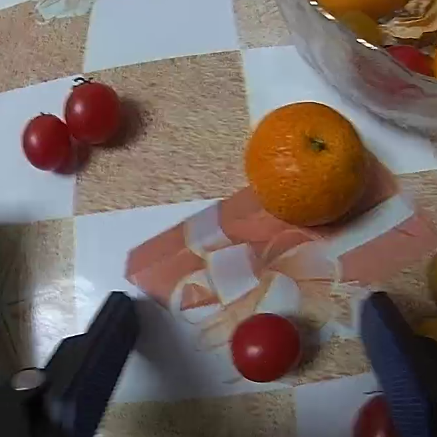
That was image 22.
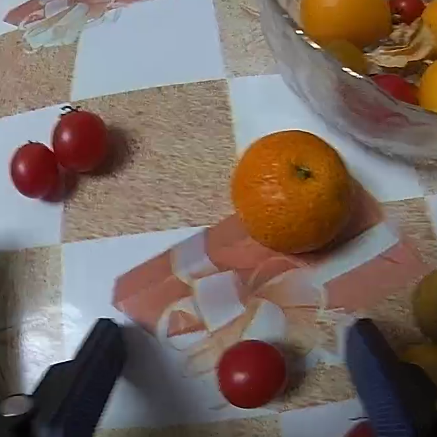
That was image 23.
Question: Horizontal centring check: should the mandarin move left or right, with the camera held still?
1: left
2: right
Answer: 1

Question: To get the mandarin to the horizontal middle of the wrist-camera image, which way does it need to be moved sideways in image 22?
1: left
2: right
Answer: 1

